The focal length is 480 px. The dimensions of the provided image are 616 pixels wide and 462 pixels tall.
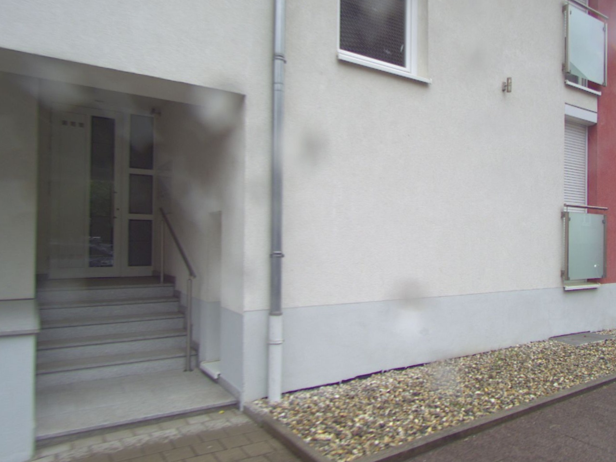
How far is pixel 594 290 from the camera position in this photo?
6.84 meters

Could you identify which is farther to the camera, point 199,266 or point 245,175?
point 199,266

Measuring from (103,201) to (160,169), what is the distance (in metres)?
0.90

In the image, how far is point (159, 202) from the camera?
7500 millimetres

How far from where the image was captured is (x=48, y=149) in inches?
268

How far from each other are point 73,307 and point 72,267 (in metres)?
1.64

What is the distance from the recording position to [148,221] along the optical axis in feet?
24.6

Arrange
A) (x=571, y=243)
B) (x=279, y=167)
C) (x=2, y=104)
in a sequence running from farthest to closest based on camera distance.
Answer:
(x=571, y=243), (x=2, y=104), (x=279, y=167)

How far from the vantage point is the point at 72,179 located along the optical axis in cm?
700

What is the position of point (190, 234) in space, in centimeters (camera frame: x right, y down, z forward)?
(-135, 5, 574)

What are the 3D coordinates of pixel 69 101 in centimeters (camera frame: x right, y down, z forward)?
(-329, -172, 700)

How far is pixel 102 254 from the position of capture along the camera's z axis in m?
7.18

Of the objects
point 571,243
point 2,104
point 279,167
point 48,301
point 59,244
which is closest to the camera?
point 279,167

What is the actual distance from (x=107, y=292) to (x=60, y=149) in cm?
228

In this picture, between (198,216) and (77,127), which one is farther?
(77,127)

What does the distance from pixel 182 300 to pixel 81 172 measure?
252 cm

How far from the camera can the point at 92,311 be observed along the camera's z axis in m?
5.62

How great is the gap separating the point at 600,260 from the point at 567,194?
111 cm

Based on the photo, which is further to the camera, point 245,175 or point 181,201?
point 181,201

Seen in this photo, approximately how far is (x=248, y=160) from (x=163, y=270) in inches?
132

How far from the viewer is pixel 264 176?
4311 millimetres

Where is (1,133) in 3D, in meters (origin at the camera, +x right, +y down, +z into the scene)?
(-3.02, -0.93, 5.06)

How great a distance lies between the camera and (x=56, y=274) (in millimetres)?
6873
